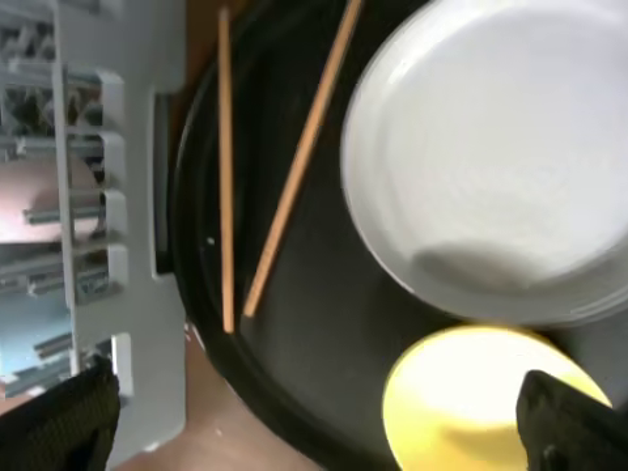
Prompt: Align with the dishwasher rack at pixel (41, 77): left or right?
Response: Left

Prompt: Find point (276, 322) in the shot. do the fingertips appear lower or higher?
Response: Lower

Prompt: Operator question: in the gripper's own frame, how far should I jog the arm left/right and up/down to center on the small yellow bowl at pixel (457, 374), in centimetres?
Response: Right: 9.1 cm, then down: 12.6 cm

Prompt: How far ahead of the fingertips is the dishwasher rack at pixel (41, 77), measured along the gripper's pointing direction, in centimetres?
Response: 33.3 cm

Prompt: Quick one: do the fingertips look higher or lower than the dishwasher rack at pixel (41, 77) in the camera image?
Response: Lower

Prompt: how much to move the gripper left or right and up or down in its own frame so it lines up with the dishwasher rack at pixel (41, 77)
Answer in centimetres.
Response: Left: 25.1 cm, then up: 4.2 cm

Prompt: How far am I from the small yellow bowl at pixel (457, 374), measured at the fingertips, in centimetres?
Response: 20.9 cm

